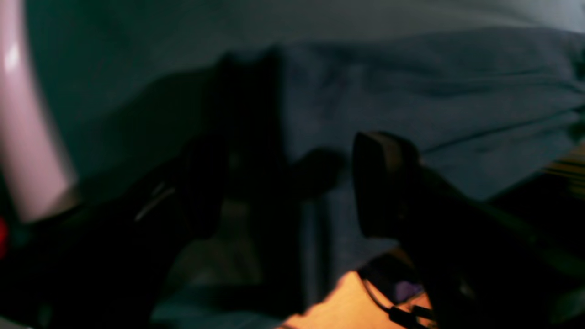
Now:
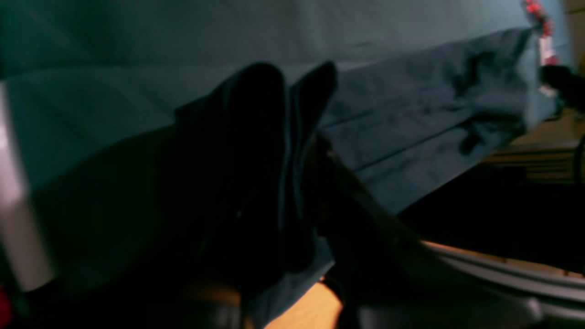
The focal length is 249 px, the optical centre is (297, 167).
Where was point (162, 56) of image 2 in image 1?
out of view
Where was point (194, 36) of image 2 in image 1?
out of view
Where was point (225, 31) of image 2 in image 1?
out of view
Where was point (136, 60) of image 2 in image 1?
out of view
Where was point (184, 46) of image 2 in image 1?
out of view
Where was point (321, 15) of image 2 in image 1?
out of view
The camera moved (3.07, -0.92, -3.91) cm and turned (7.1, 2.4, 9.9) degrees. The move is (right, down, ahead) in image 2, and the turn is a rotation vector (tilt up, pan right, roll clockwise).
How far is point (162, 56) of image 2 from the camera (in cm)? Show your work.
Same point in image 1: out of view, so can't triangulate
Estimated depth ~ 15.3 cm
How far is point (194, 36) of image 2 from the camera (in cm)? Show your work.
Same point in image 1: out of view, so can't triangulate
Estimated depth ~ 16.2 cm
